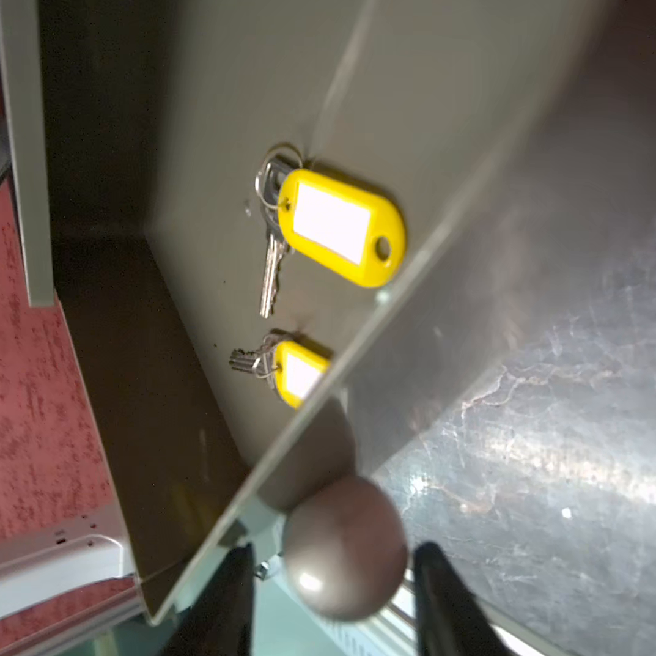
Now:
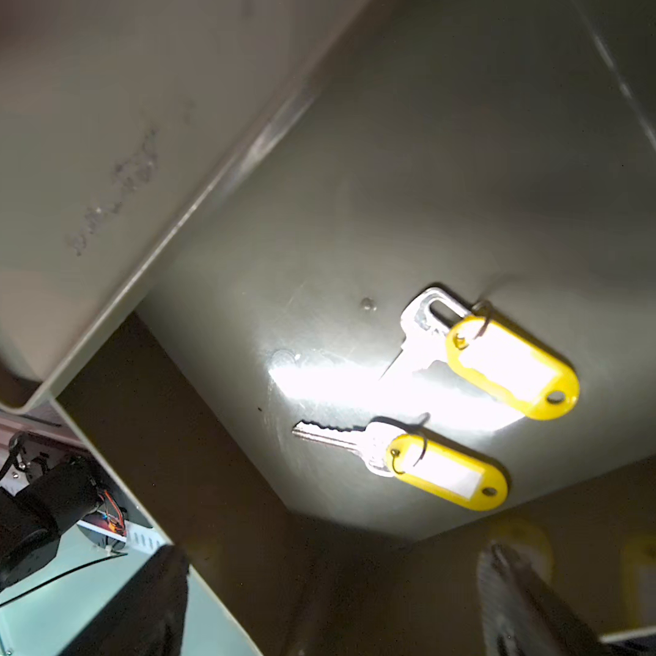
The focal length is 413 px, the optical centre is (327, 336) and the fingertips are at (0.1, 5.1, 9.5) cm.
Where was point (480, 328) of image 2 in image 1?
[302, 183]
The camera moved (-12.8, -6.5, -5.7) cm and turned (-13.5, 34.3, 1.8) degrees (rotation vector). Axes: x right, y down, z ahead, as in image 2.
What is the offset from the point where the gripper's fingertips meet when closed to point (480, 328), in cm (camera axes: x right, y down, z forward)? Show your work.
Match in image 1: (302, 183)
Lens distortion: small
Without the rotation = (302, 183) rotated by (13.5, -34.3, -1.8) degrees = (-35, -6)
Parallax in x = -35 - 480 = -515 px
Pixels from centre = -35 - 327 = -362 px
Depth = (focal length · move right - pixels from centre · move ahead) / parallax = (413 · (-12.8) - (-362) · (-5.7)) / (-515) = (-5286.4 - 2063.4) / (-515) = -7349.8 / (-515) = 14.3 cm
Right of the camera = (x - centre x) · depth / focal length = (480 - 327) · 14.3 / 413 = 5.3 cm
Down from the camera = (y - centre y) · depth / focal length = (328 - 336) · 14.3 / 413 = -0.3 cm
From the fingertips = (right, down, depth) - fingertips = (5.3, -0.3, 14.3) - (0.1, 5.1, 9.5) = (5.2, -5.4, 4.8) cm
Would closing now pinch that exact spot? no
